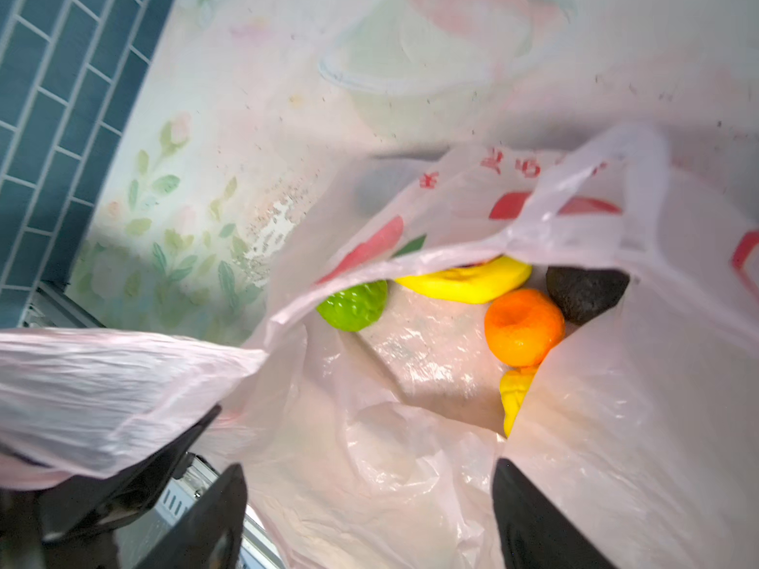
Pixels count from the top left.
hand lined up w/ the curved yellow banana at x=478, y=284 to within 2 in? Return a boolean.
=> False
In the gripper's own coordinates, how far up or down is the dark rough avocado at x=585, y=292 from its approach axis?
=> Move 3.1 cm down.
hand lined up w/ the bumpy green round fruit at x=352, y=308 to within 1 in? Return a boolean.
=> False
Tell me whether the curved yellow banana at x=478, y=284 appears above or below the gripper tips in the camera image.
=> In the camera image, the curved yellow banana at x=478, y=284 is above the gripper tips.
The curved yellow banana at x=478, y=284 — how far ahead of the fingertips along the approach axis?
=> Looks like 20.3 cm.
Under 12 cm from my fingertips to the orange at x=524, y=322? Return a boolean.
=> False
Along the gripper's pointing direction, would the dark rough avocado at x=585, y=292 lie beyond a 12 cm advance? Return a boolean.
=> True
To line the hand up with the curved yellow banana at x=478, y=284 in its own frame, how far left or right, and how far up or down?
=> You'd move 10.4 cm right and 4.2 cm down.
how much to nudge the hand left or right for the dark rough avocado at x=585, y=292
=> Probably 17.6 cm right.
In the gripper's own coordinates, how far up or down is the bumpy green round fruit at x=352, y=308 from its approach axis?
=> The gripper should go 6.2 cm down.
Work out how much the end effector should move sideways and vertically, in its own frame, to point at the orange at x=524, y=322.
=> The gripper should go 13.0 cm right and 5.5 cm down.
